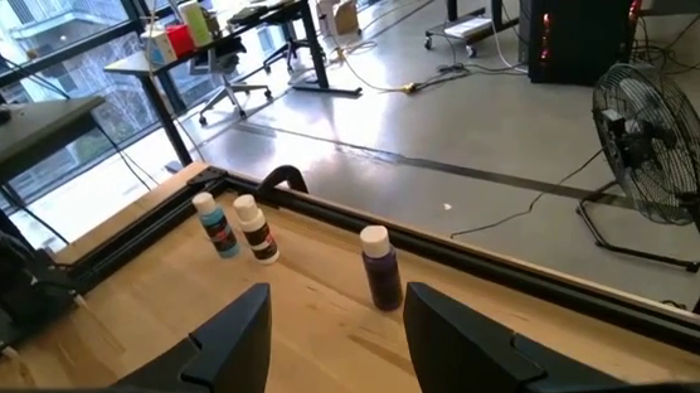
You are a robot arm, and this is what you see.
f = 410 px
Operator: In a horizontally flipped copy of this photo, which side would the white bottle at [251, 214] be on compared with the purple bottle at [379, 257], left or right? Answer in JSON.
Robot: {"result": "right"}
Operator: If the white bottle at [251, 214] should be pushed away from the purple bottle at [379, 257], do the fingers go on its right or left side in the camera image? Answer in JSON.
Robot: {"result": "right"}
